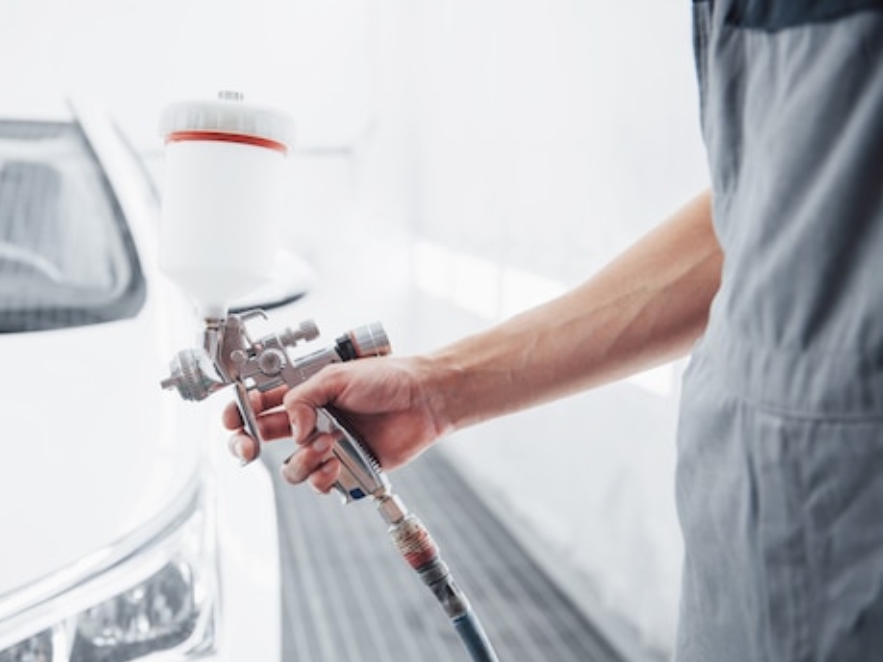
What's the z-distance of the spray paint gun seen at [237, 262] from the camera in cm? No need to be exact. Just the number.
113
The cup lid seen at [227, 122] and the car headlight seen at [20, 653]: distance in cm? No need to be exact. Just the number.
54
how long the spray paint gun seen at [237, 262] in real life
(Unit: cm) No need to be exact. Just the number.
32
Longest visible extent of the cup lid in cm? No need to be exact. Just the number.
10
